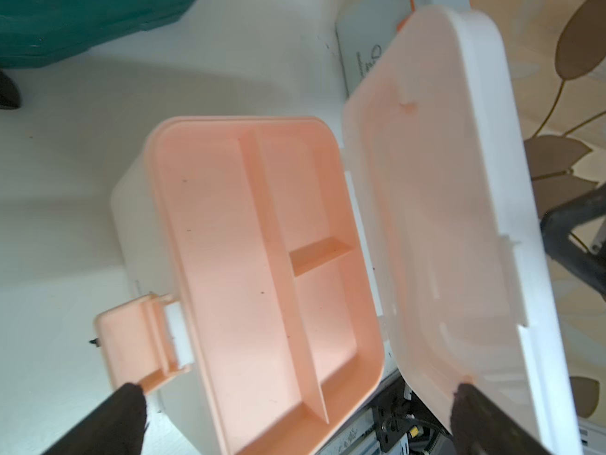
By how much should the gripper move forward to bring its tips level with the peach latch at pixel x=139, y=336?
60 mm
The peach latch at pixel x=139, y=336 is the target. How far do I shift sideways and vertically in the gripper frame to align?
Left 85 mm and down 38 mm
